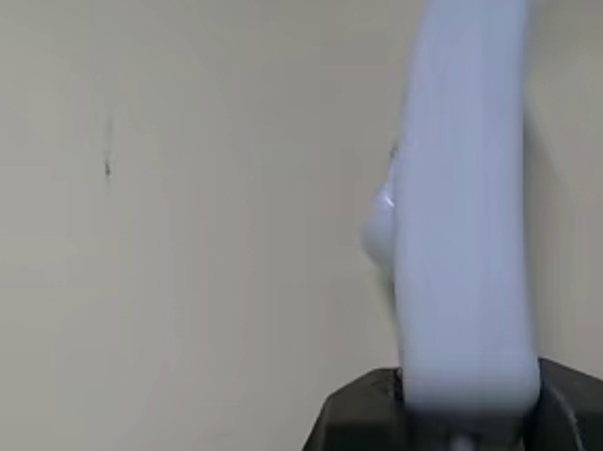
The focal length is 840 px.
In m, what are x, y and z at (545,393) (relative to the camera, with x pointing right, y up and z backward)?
(0.024, -0.017, -0.081)

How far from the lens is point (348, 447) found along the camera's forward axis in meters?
0.071

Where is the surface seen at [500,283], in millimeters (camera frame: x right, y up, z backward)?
(21, -6, -86)

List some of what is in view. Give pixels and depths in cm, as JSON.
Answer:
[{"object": "switch", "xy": [467, 222], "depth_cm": 8.9}]

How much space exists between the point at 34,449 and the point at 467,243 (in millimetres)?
59

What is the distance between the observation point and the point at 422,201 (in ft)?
0.299

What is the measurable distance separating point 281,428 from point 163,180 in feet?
0.136

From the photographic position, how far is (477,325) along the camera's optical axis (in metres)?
0.084

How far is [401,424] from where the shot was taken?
0.248 ft

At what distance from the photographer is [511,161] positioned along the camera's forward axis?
9.4 centimetres

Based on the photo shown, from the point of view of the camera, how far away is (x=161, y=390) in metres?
0.107

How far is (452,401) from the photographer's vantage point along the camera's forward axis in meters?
0.082

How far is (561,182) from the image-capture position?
0.118 m
